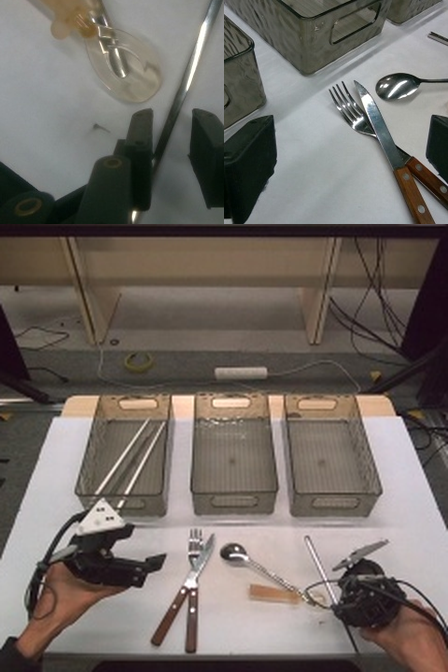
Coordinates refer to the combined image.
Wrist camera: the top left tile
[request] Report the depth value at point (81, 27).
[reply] Around 0.110 metres.
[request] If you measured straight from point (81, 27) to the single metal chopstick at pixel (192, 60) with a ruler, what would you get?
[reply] Around 0.057 metres.
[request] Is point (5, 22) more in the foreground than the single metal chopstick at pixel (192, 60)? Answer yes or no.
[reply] No.
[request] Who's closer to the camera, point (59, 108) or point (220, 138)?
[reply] Point (220, 138).
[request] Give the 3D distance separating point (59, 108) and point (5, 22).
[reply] Around 0.056 metres.
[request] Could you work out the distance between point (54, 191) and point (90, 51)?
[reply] Around 0.075 metres.
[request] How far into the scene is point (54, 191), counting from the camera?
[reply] Around 0.125 metres.
